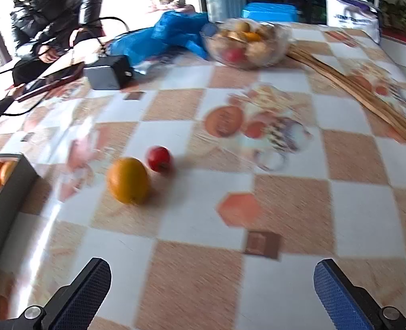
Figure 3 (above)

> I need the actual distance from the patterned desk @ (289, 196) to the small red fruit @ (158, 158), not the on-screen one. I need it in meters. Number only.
0.109
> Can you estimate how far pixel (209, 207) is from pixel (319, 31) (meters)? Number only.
0.454
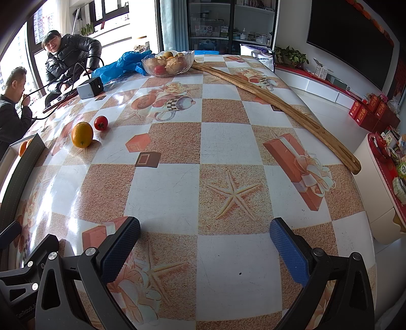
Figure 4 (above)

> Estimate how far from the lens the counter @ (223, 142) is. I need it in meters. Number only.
0.166
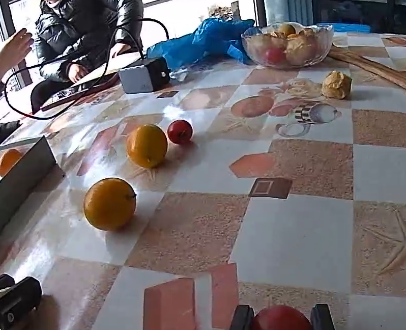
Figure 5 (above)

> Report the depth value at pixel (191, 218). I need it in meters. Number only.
0.194
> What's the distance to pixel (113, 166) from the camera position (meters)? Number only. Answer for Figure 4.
0.146
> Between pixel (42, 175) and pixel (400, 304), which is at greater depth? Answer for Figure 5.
pixel (42, 175)
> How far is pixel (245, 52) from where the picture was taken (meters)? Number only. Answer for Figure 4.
1.156
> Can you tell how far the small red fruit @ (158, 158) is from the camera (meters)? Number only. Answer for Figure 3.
0.201
